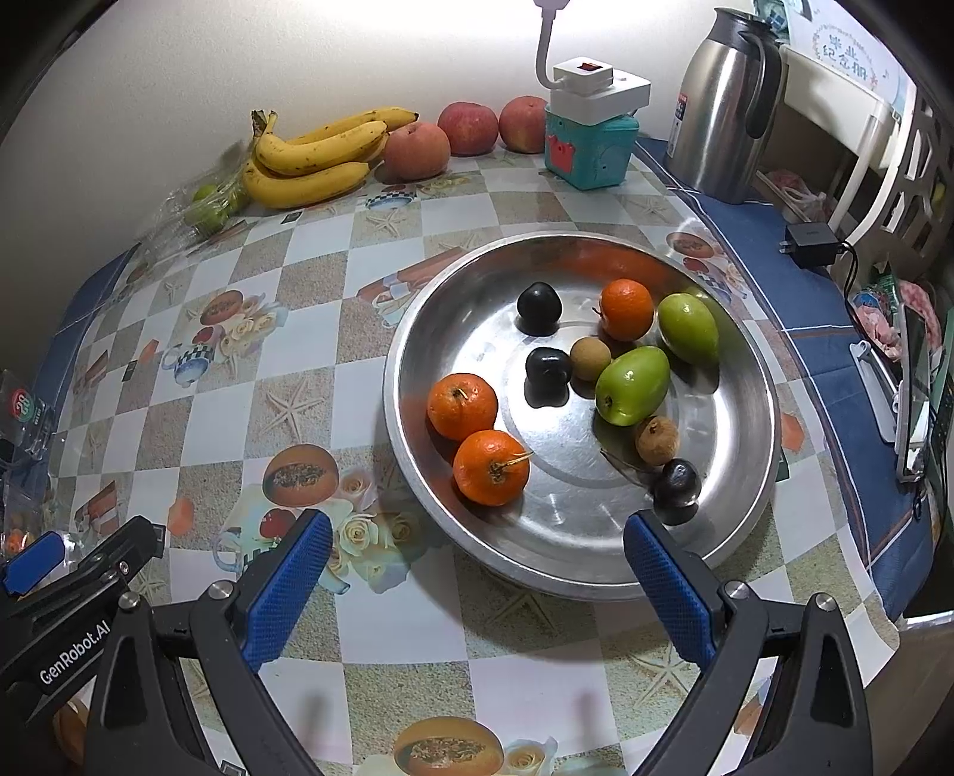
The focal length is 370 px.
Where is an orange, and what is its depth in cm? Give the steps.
Location: (462, 402)
Edges: (429, 418), (493, 391)
Size in pixels = sqrt((493 - 429)**2 + (418 - 391)**2) = 69 px
Actual size ~ 3.6 cm
Depth = focal length * actual size / size in pixels = 370 * 3.6 / 69 = 19.3 cm
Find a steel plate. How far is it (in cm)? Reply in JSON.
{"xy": [554, 540], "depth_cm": 17.6}
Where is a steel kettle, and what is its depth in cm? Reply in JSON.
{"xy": [710, 144], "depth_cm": 28.5}
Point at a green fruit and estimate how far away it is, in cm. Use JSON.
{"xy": [631, 386], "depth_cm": 17.9}
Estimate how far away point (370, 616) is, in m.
0.162
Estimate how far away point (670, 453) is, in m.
0.175
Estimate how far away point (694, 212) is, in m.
0.307
